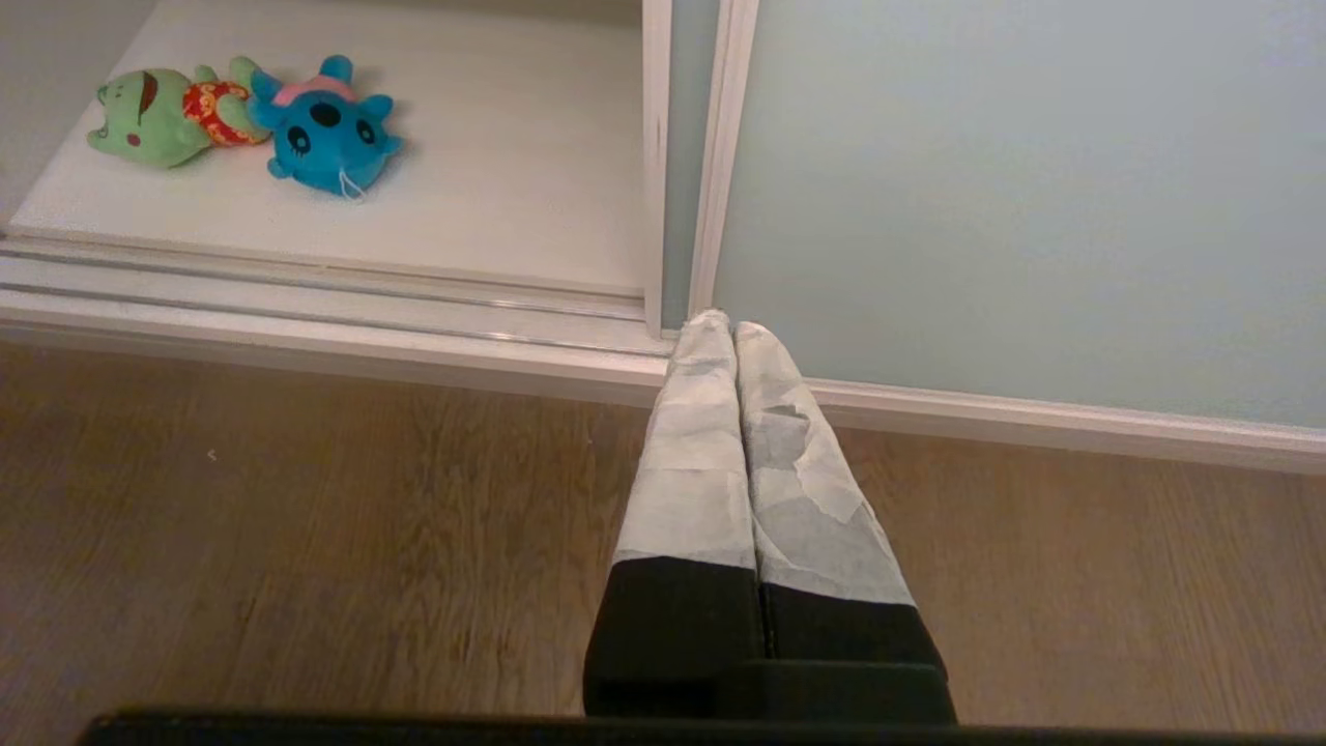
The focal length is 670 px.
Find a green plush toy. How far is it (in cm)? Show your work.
Pixel: (172, 115)
Opposite edges: (168, 70), (181, 162)
Size in the image = sqrt((181 - 168)**2 + (162 - 70)**2) = 93 px
Physical size ~ 10.5 cm
Depth = focal length * physical size / size in the image = 670 * 10.5 / 93 = 75.6 cm
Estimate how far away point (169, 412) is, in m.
0.752
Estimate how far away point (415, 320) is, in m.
0.737
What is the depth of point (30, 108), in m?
0.766
